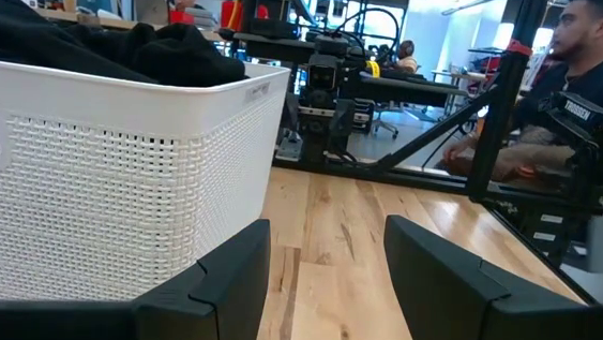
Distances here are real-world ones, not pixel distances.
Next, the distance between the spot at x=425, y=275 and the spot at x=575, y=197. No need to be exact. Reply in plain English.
Around 90 cm, point to point.
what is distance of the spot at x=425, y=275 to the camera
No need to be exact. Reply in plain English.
Approximately 8 cm.
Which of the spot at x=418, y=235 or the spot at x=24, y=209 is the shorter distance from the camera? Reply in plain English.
The spot at x=418, y=235 is the nearer one.
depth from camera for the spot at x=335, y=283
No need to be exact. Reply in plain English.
Close to 39 cm.
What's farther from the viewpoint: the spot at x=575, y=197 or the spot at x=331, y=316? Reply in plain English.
The spot at x=575, y=197 is deeper.
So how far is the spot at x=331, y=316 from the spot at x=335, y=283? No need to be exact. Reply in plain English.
That's roughly 5 cm.
